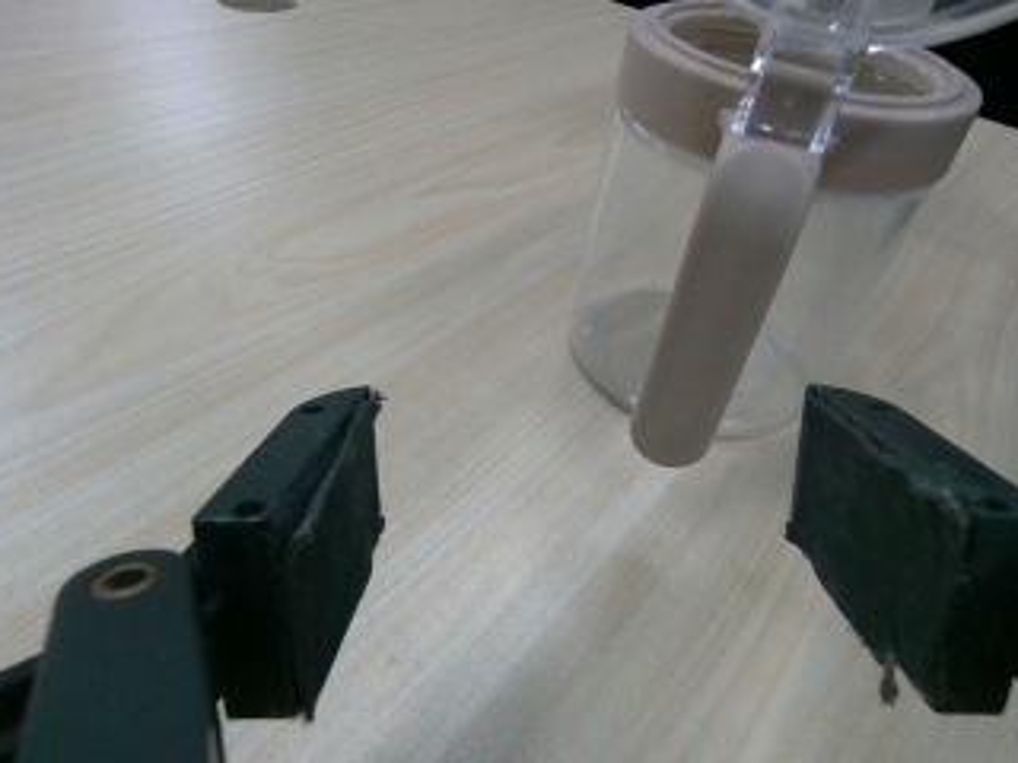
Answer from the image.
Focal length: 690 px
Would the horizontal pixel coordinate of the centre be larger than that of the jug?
No.
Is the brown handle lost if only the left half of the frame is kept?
Yes.
